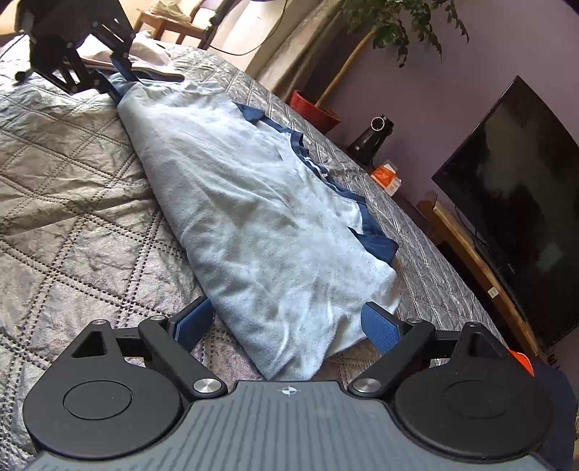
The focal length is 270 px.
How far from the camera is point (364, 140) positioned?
111.6 centimetres

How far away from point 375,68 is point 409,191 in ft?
2.123

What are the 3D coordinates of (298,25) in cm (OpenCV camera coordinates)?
(4.9, -103.9, 97.5)

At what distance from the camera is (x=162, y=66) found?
0.364m

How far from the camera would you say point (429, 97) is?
99.6cm

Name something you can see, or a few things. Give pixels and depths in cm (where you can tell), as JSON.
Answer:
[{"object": "white garment", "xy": [152, 54], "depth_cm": 37.0}, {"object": "black appliance", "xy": [372, 137], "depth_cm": 109.5}, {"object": "black TV", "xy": [524, 202]}, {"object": "red plant pot", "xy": [311, 108], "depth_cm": 100.7}]

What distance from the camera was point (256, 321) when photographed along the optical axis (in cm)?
14.6

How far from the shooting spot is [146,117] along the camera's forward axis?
208 millimetres

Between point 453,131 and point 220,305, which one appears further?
point 453,131

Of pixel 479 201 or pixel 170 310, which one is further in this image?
pixel 479 201

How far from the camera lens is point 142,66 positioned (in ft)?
0.990

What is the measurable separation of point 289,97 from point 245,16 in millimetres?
533

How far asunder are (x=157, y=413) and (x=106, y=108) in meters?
0.307

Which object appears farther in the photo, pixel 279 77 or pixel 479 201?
pixel 279 77

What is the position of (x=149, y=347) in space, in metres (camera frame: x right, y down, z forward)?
(-0.044, 0.033, 0.074)

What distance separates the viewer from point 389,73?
1.053m

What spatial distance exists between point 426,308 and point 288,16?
4.271ft

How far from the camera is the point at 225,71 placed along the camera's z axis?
56.7 cm
